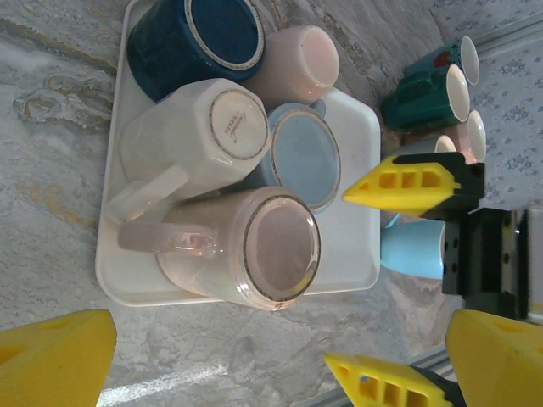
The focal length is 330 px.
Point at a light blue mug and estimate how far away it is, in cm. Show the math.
Position in the image: (411, 246)
Endpoints: (409, 274), (416, 222)
Span in pixels = sqrt((416 - 409)^2 + (274 - 222)^2) = 52 px
Physical span: about 7.5 cm
Depth = focal length * physical span / span in pixels = 330 * 7.5 / 52 = 47.6 cm
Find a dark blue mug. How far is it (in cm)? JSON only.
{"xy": [185, 41], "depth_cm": 22.7}
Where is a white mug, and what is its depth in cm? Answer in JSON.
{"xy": [198, 142], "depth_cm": 20.1}
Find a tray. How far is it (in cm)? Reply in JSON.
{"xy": [131, 277], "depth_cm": 26.8}
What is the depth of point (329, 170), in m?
0.316
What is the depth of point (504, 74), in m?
0.790
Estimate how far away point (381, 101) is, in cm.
55.4
